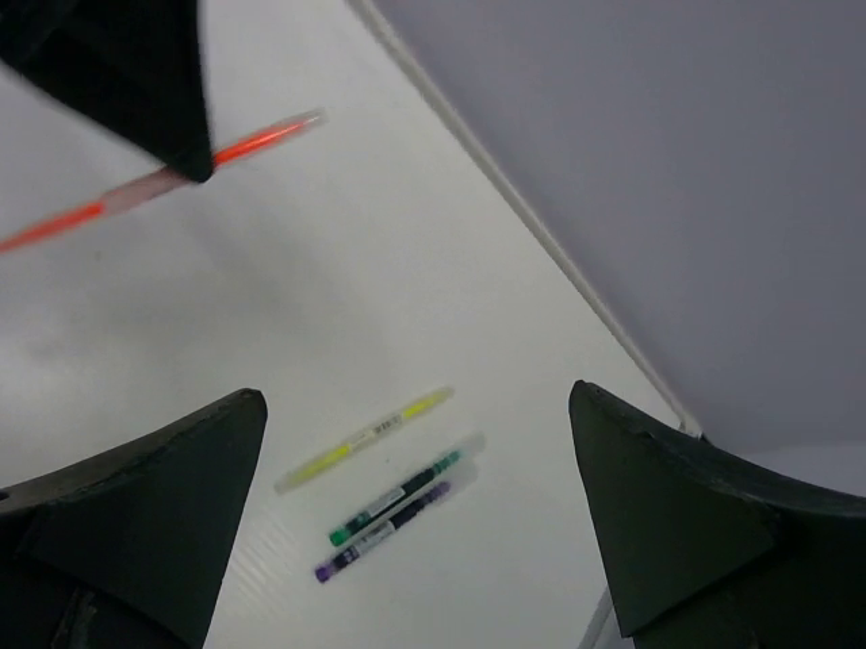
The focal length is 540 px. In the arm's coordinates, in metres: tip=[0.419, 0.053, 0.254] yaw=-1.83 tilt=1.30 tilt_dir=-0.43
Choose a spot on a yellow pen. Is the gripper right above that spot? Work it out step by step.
Yellow pen: at (428, 402)
Where the gripper would land: (239, 477)
Error right in the image ≈ 0.132 m
Error up in the image ≈ 0.061 m
Image right, in the arm's axes = (cos(yaw), sin(yaw)) = (cos(-1.83), sin(-1.83)) = (-0.256, -0.967)
Image up, in the arm's axes = (-sin(yaw), cos(yaw)) = (0.967, -0.256)
Move = error right × image right + error up × image up = 0.132 × (-0.256, -0.967) + 0.061 × (0.967, -0.256) = (0.025, -0.143) m
Target = tip + move = (0.419, 0.053) + (0.025, -0.143) = (0.444, -0.090) m
Length of the move = √(0.025² + (-0.143)²) = 0.145 m
Lined up (within 0.02 m)? 0.145 ≥ 0.02, so no
